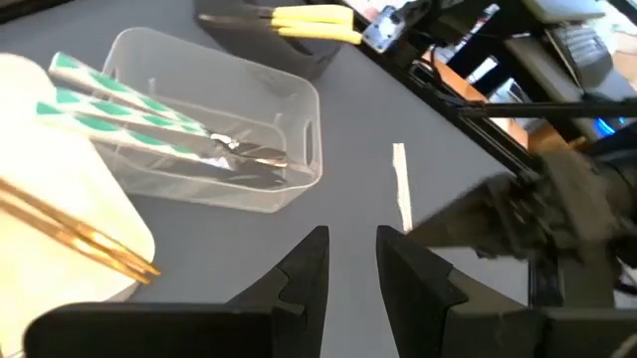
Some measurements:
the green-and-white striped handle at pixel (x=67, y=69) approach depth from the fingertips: 140 mm
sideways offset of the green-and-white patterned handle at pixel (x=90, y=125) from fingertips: 171 mm to the left
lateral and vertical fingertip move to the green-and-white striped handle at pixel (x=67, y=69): 189 mm to the left, 54 mm up
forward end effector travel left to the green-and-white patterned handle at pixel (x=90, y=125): 125 mm
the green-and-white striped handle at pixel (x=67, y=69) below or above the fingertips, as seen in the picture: above
